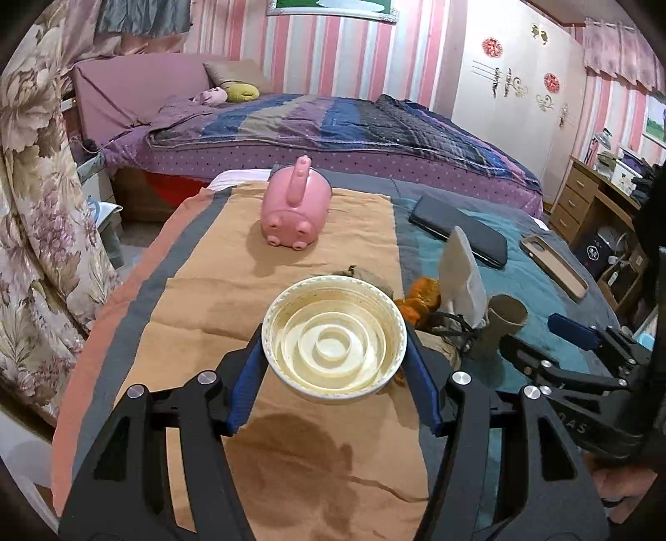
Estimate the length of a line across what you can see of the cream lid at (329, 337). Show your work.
Physical span ≈ 5.8 cm
Edges: (261, 337), (406, 337)
Apparent span = 406 − 261 = 145 px
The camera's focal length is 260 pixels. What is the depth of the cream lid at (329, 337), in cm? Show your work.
Depth = focal length × physical span / apparent span = 260 × 5.8 / 145 = 10.4 cm
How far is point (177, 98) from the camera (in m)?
1.05
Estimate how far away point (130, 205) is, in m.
0.98
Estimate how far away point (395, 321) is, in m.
0.11
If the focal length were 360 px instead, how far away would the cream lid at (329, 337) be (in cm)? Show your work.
Depth = focal length × physical span / apparent span = 360 × 5.8 / 145 = 14.4 cm
